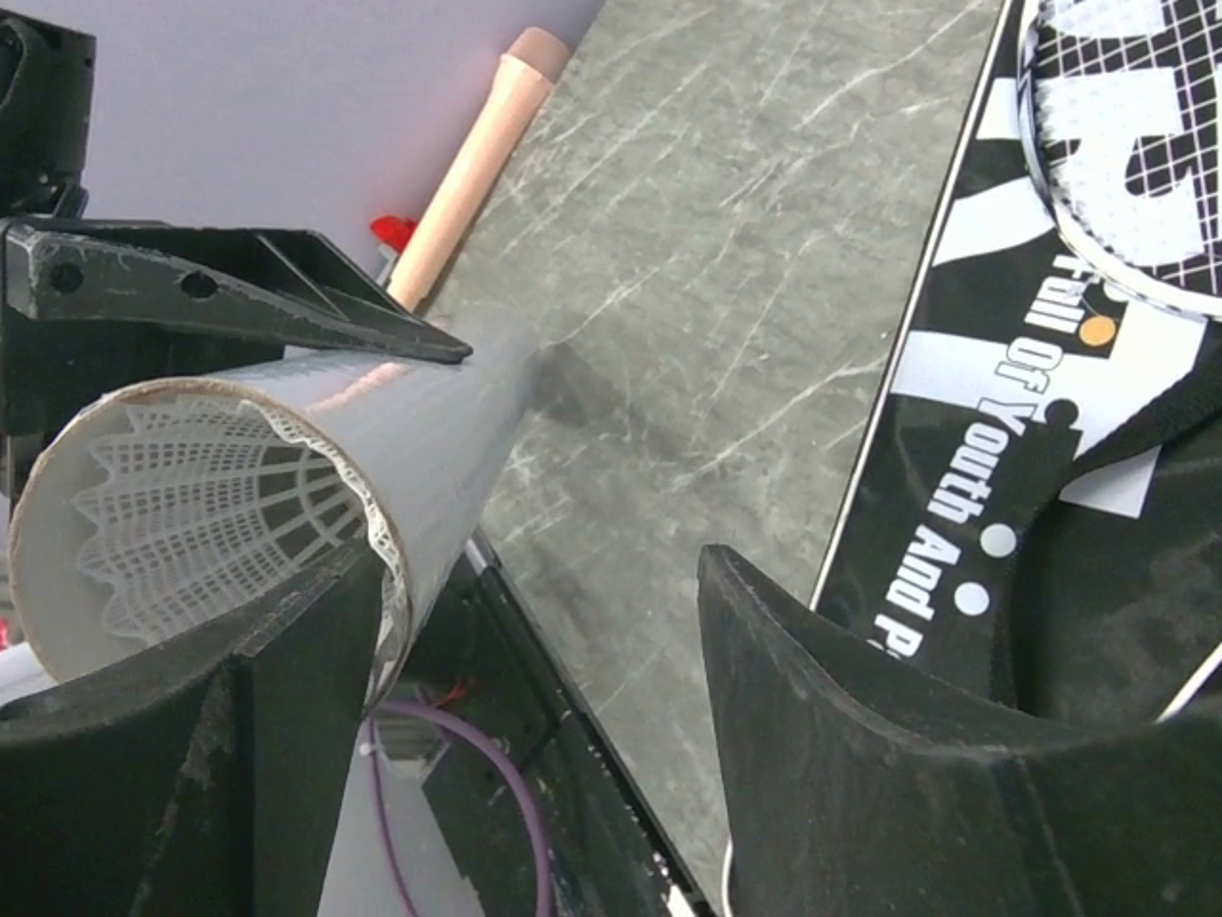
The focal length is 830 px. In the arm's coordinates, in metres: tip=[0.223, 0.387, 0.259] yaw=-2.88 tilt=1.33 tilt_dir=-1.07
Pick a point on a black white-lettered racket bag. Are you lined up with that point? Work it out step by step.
Black white-lettered racket bag: pixel (1096, 545)
Going straight down, the gripper lands at: (988, 666)
Error right in the picture ≈ 0.042 m
Error up in the picture ≈ 0.037 m
Picture right, in the arm's axes = (cos(yaw), sin(yaw)) = (cos(-2.88), sin(-2.88)) = (-0.966, -0.259)
Picture up, in the arm's axes = (-sin(yaw), cos(yaw)) = (0.259, -0.966)
Move = error right × picture right + error up × picture up = 0.042 × (-0.966, -0.259) + 0.037 × (0.259, -0.966) = (-0.031, -0.047) m
Target = tip + move = (0.223, 0.387) + (-0.031, -0.047) = (0.192, 0.340) m
Length of the move = √((-0.031)² + (-0.047)²) = 0.056 m
Lined up (within 0.02 m)? 0.056 ≥ 0.02, so no
